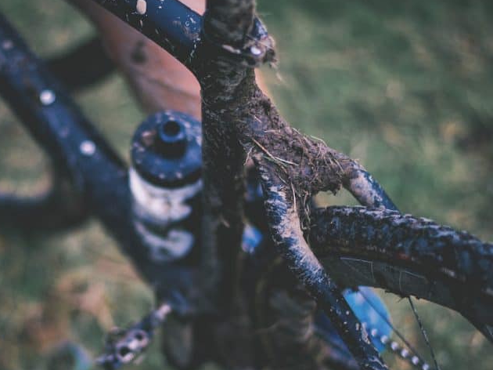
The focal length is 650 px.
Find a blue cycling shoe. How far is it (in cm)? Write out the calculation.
Pixel: (364, 313)
Edges: (316, 329), (389, 311)
Size in pixels = sqrt((389 - 316)^2 + (329 - 311)^2) = 75 px
Real size: about 8.5 cm
Depth = focal length * real size / size in pixels = 650 * 8.5 / 75 = 73.7 cm
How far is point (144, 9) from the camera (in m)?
0.631
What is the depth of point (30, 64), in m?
0.849
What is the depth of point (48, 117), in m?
0.852
